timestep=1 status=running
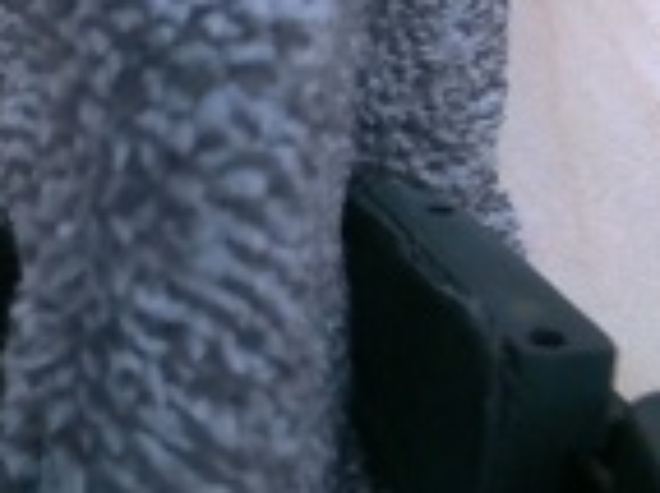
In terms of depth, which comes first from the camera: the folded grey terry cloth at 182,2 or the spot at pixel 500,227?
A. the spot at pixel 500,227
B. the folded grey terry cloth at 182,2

B

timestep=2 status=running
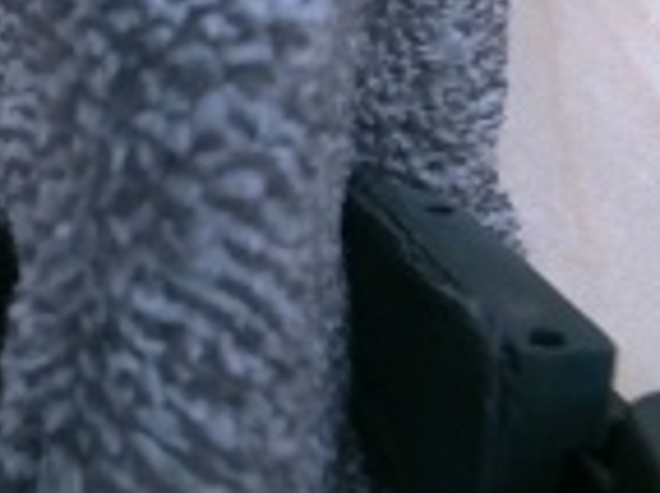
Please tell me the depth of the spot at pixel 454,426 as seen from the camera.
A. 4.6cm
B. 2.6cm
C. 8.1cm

C

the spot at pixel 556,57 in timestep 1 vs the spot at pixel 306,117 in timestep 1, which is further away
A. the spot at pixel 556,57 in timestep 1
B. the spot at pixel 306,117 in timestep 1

A

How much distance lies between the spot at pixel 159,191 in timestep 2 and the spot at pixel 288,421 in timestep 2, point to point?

2.0cm.

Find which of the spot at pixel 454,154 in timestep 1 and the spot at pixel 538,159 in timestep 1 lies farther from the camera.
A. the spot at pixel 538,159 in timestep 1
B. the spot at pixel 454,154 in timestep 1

A

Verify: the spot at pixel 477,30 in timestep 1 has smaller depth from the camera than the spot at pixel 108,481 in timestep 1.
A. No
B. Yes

A

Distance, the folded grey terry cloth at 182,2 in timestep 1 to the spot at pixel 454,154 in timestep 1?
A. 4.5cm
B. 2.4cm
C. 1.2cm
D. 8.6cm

A

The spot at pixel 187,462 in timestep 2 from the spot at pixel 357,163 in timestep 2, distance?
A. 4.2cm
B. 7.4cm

A

